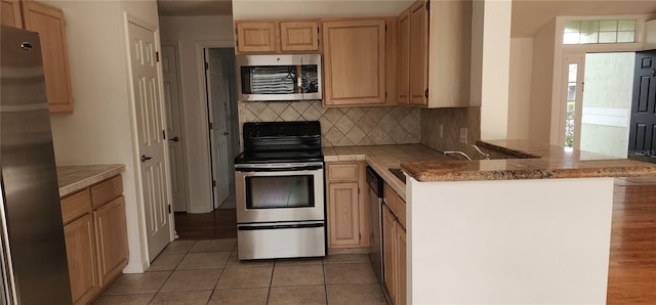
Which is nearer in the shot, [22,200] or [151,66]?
[22,200]

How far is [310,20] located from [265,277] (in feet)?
6.82

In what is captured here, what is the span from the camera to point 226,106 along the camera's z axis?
221 inches

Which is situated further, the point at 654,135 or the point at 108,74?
the point at 654,135

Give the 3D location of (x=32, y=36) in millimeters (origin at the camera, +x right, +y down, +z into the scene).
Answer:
(-1331, -524, 1840)

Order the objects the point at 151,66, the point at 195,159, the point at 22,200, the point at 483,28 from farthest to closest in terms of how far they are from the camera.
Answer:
1. the point at 195,159
2. the point at 151,66
3. the point at 483,28
4. the point at 22,200

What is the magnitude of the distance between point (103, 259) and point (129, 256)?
17.2 inches

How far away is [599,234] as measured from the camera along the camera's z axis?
1518 millimetres

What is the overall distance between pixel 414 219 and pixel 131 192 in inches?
93.1

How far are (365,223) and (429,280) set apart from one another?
1.77 meters

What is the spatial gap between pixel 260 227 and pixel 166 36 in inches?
102

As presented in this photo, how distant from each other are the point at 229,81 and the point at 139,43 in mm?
2568

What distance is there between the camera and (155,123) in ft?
11.5

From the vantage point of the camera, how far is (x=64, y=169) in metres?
2.86

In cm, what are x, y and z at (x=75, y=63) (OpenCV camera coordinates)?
(-179, -63, 290)

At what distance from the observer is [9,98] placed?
5.43 ft

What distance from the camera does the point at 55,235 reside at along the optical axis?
1.97 m

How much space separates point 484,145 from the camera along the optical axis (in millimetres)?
2432

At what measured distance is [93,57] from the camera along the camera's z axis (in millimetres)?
2910

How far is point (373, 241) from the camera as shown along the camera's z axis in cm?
299

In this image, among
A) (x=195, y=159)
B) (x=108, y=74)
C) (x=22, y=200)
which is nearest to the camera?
(x=22, y=200)

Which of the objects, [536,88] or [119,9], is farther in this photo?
[536,88]

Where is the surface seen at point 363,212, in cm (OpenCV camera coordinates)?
(29, 49, 331)
